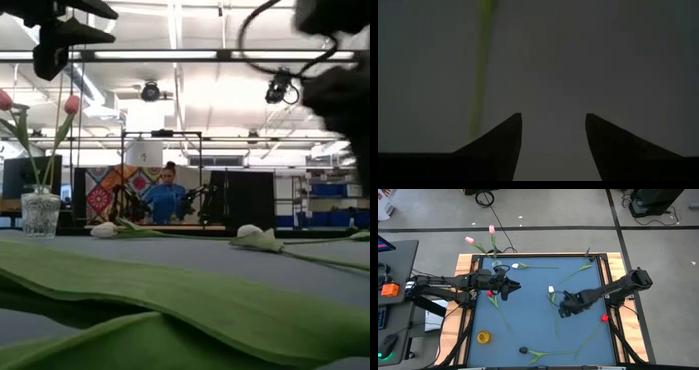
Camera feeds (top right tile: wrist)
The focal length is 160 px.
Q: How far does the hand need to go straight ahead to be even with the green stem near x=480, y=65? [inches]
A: 2.5 in
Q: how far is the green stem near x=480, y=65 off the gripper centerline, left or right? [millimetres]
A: 69 mm to the left
